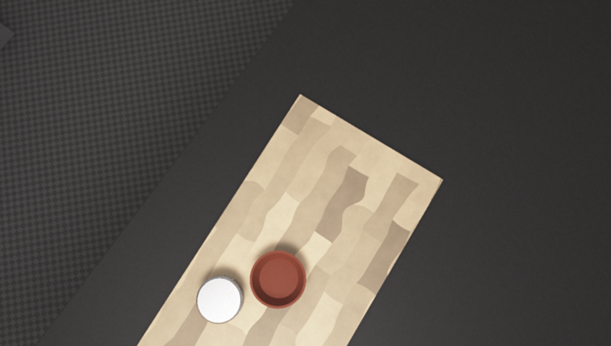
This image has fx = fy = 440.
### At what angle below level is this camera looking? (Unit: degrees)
81 deg

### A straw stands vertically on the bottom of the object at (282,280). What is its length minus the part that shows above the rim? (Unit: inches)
0.9 in

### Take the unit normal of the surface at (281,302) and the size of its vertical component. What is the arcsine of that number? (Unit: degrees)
26 deg

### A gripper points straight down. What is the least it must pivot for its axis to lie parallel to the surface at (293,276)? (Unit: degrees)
89 deg

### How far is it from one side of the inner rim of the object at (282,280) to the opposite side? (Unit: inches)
3.8 in

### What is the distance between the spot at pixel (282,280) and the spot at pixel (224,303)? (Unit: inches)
4.5 in

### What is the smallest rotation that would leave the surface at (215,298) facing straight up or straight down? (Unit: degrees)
0 deg

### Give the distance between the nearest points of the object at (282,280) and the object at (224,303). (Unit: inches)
0.7 in

